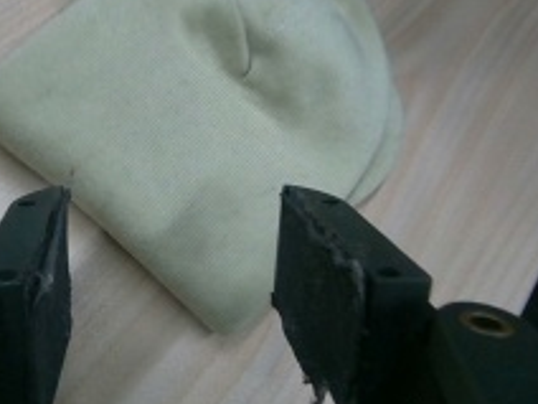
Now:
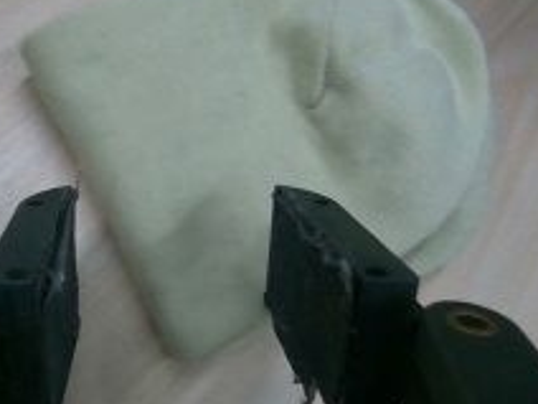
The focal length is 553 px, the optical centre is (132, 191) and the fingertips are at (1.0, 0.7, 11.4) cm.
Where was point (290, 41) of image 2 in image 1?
[205, 23]
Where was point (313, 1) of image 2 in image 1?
out of view
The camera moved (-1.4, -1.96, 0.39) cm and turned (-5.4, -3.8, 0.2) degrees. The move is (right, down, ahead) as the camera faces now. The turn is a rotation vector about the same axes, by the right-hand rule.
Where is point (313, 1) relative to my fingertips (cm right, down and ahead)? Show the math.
Match in image 1: out of view, so can't triangulate
Depth by eye ≈ 13.8 cm
Right of the camera = (x − centre x) × depth ÷ focal length = (313 − 132) × 13.8 ÷ 553 = 4.5 cm
Down from the camera = (y − centre y) × depth ÷ focal length = (1 − 191) × 13.8 ÷ 553 = -4.7 cm
From the fingertips = (right, down, depth) − fingertips = (4.5, -4.7, 13.8) − (1.0, 0.7, 11.4) = (3.5, -5.4, 2.4) cm
Is that point where the fingertips would close? no
